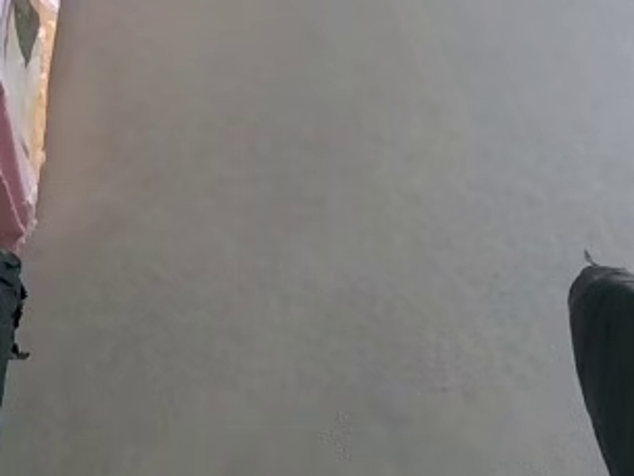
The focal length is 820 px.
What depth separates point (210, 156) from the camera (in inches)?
7.95

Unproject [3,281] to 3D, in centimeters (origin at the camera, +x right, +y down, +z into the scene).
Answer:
(-3.8, 0.5, 9.4)

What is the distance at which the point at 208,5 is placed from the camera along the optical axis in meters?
0.25

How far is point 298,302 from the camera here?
0.572 ft

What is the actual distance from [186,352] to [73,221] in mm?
45

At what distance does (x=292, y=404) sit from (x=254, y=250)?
4.0cm

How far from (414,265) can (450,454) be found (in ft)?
0.15

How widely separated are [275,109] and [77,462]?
4.30 inches

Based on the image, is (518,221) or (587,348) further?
(518,221)

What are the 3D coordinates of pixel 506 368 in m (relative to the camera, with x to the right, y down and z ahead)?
(0.037, 0.026, 0.167)

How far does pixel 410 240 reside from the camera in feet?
0.62

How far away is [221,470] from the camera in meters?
0.15

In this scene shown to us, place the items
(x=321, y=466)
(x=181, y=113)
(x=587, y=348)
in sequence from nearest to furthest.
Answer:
(x=587, y=348) → (x=321, y=466) → (x=181, y=113)

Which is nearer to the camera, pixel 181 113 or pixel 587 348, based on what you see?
pixel 587 348

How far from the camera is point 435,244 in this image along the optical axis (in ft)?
0.62

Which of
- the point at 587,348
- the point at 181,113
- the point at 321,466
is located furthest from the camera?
the point at 181,113

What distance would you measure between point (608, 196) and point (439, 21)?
79 millimetres

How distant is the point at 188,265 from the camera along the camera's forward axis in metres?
0.18

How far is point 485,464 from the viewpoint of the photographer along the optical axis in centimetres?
15.2

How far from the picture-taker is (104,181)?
0.626ft

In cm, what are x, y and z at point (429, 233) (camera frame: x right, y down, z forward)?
(2.5, -0.1, 19.1)

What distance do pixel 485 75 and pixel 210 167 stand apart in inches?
3.34
